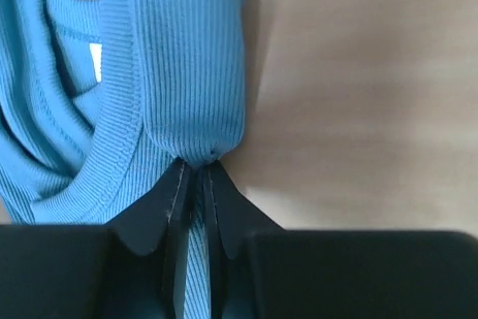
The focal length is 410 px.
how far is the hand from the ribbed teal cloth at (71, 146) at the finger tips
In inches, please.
2.4 in
